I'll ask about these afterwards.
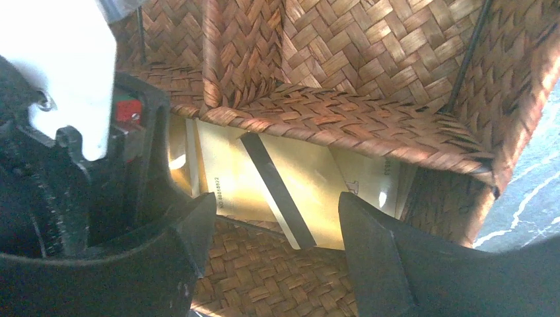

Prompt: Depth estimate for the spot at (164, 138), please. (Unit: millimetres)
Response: about 103 mm

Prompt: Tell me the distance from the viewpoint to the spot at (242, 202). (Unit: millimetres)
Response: about 204 mm

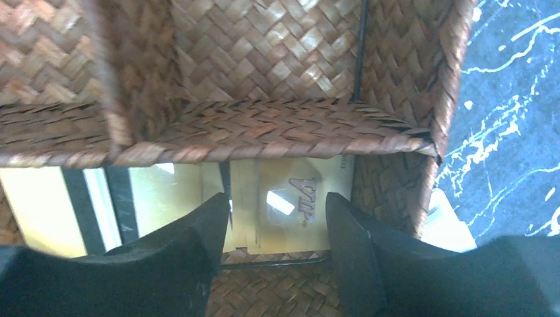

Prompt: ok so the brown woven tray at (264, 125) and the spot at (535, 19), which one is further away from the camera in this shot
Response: the spot at (535, 19)

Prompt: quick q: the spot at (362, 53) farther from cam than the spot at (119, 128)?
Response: yes

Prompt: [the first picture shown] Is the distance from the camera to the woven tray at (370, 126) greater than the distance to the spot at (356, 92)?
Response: no

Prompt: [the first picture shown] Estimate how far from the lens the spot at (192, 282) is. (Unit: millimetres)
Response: about 108 mm

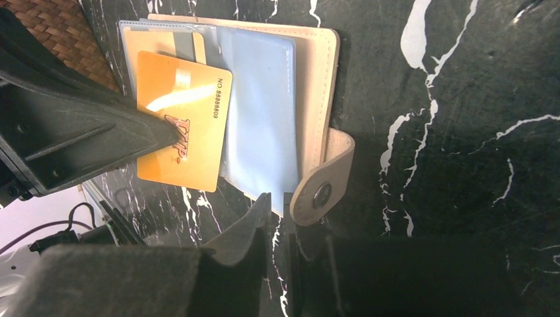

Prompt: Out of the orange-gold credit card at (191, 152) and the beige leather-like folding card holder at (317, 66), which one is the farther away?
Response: the orange-gold credit card

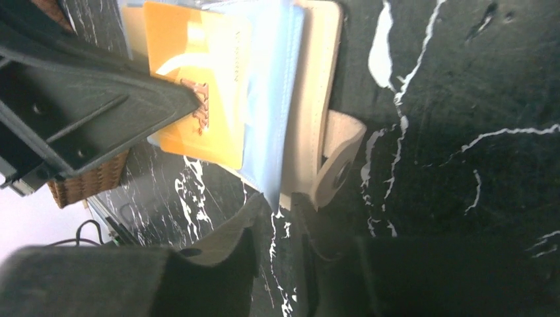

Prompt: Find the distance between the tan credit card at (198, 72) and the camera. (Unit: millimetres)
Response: about 148 mm

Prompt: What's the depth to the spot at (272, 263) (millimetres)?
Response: about 202 mm

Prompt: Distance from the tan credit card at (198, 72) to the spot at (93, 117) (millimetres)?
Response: about 65 mm

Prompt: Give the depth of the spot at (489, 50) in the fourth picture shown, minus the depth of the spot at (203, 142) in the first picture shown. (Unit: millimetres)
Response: -115 mm

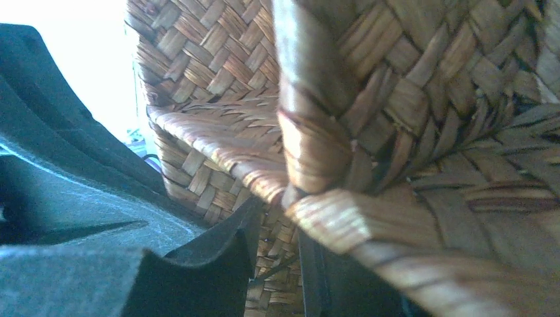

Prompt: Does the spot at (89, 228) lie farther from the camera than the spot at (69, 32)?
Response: no

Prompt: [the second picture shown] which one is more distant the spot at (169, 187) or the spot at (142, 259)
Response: the spot at (169, 187)

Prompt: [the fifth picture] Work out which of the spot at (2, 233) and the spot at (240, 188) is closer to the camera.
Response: the spot at (2, 233)

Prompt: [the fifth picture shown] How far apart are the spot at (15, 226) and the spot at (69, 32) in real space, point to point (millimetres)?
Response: about 421 mm

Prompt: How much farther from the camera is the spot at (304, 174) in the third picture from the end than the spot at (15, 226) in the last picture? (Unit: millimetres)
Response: 40 mm

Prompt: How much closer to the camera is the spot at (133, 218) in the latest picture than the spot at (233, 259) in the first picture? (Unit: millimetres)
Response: 71 mm

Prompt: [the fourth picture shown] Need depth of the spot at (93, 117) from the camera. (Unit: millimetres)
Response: about 156 mm

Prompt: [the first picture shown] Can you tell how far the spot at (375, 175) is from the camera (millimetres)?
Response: about 172 mm

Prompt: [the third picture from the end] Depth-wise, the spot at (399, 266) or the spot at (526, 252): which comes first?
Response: the spot at (399, 266)

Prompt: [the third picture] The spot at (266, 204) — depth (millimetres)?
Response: about 127 mm

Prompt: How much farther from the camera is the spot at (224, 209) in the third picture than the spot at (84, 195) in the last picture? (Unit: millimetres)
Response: 121 mm

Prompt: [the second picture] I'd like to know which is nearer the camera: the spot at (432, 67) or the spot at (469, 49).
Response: the spot at (432, 67)

